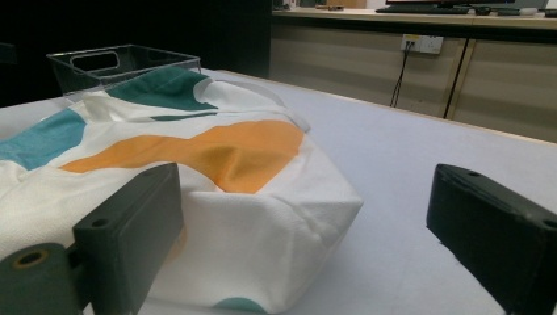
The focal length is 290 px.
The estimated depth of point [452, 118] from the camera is 55 in.
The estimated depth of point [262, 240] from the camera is 6 in.
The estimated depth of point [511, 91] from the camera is 47 in.
